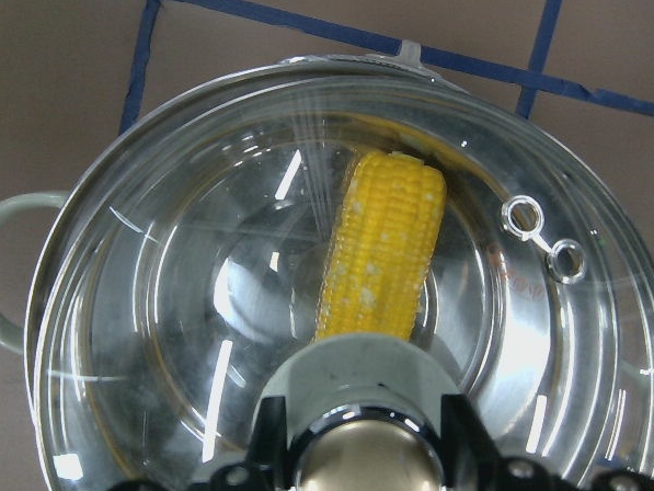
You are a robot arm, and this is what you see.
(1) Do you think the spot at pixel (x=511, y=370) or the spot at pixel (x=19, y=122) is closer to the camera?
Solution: spot at pixel (x=511, y=370)
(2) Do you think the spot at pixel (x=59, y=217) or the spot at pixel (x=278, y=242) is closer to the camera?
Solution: spot at pixel (x=59, y=217)
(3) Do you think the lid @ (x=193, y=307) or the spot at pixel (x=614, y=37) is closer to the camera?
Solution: lid @ (x=193, y=307)
